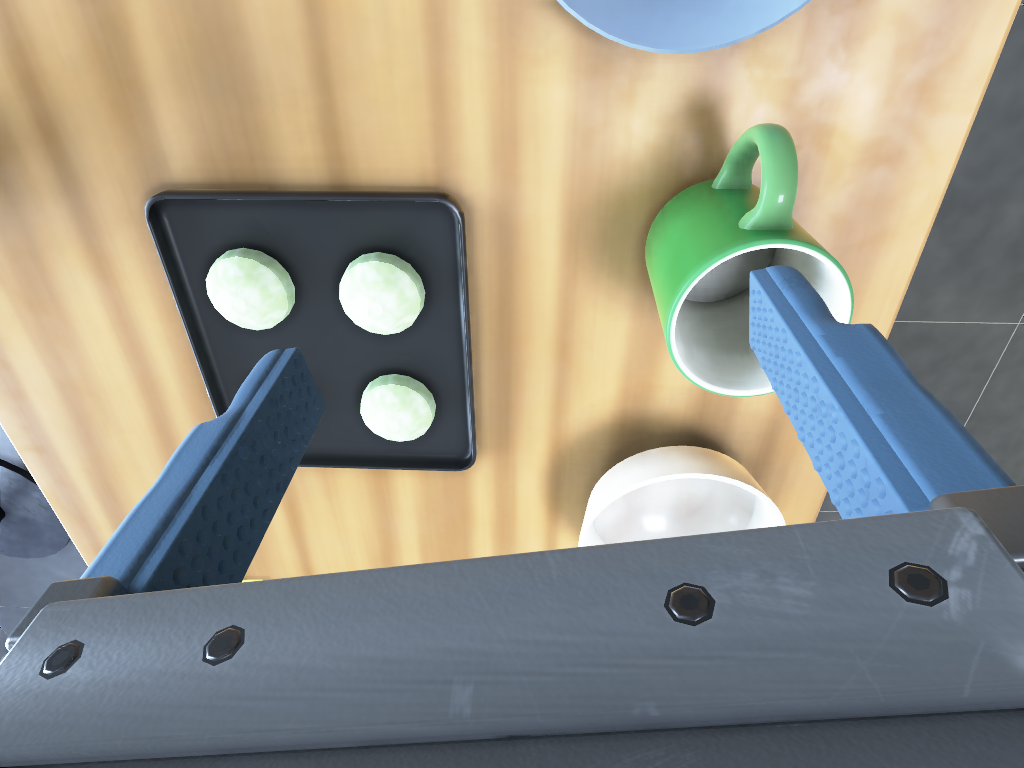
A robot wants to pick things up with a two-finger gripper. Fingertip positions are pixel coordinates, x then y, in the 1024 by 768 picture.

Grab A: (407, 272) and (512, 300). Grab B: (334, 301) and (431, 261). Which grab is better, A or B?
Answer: B

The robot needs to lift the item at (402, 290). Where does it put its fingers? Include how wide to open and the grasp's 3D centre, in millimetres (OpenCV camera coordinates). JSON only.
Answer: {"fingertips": [[332, 256], [438, 311]], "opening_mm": 69, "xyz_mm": [-75, -59, 366]}

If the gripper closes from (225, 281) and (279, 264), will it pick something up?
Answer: No

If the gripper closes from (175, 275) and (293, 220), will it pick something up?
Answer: No

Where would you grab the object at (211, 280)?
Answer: [[209, 239], [307, 318]]

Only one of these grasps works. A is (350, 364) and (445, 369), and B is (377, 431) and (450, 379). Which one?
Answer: B

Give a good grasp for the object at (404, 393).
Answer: [[351, 379], [450, 412]]

